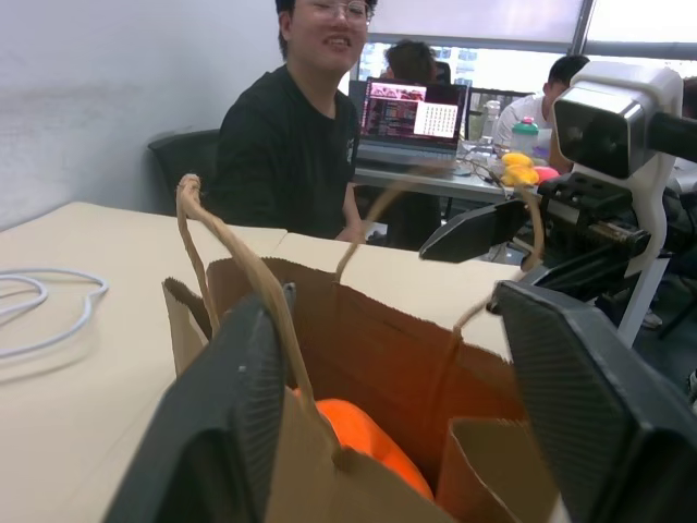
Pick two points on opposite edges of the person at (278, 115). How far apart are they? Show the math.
Physical size ≈ 30.2 cm
Edge pixels: (226, 113), (358, 120)
Size in pixels = sqrt((358 - 226)^2 + (120 - 113)^2) = 132 px
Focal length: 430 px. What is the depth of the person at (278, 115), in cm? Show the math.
Depth = focal length * physical size / size in pixels = 430 * 30.2 / 132 = 98.4 cm
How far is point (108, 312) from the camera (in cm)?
51.6
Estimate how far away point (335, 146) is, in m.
0.971
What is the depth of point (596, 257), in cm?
22.1
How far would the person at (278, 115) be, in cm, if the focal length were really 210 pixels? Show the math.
Depth = focal length * physical size / size in pixels = 210 * 30.2 / 132 = 48.0 cm
